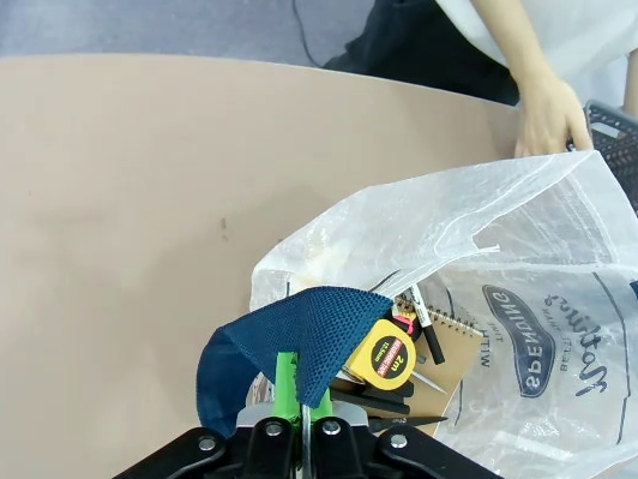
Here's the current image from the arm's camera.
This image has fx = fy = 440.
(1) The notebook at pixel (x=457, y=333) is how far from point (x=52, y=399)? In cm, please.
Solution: 37.9
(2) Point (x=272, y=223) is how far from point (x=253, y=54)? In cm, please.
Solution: 102.5
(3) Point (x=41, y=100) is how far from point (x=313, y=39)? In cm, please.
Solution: 113.5
